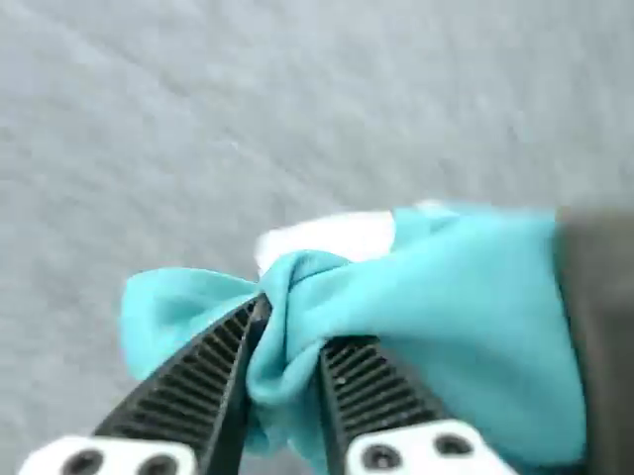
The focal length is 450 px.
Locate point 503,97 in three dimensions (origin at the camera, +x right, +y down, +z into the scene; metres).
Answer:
(0.115, -0.080, 0.264)

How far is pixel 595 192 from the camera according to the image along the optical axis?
24.8 centimetres

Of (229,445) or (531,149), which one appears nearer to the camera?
(229,445)

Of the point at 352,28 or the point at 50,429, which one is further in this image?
the point at 352,28

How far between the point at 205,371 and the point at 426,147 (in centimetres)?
20.3

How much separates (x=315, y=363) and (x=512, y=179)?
0.195 meters

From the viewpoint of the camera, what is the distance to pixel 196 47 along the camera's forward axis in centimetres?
28.7

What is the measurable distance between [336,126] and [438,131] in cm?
5.9

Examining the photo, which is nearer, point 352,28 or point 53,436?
point 53,436

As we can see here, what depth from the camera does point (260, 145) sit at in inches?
10.57

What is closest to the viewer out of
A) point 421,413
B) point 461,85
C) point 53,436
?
point 421,413

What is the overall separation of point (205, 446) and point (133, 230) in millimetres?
206

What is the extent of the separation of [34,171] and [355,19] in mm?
219

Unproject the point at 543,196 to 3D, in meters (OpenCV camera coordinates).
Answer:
(0.131, -0.021, 0.250)

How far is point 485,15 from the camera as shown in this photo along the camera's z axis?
0.277m

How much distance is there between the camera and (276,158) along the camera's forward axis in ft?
0.872

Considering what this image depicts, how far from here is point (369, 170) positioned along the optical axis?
260mm

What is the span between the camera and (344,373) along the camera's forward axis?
9.9cm

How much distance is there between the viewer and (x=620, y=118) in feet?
0.841

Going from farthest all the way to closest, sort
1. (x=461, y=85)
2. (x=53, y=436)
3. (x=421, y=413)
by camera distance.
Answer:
(x=461, y=85) > (x=53, y=436) > (x=421, y=413)

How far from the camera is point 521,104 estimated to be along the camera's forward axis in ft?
0.862

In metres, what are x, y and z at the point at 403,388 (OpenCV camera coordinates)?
(0.020, 0.031, 0.091)

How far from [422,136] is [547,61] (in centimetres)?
8.8
